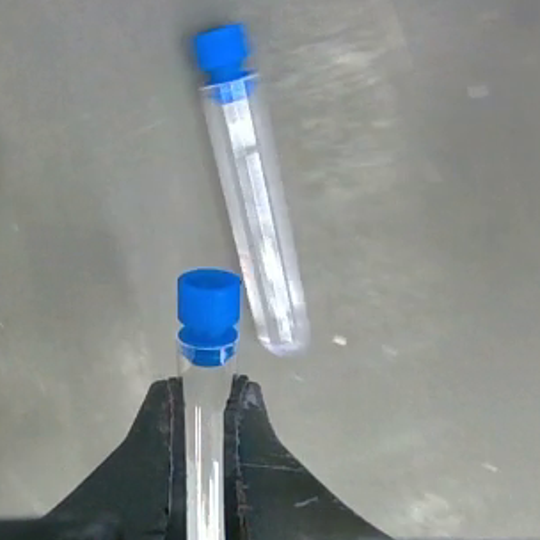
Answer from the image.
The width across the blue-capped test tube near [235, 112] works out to 0.6 in.
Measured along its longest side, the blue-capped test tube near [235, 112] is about 3.6 in.
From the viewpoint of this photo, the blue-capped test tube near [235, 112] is 7.0 in away.
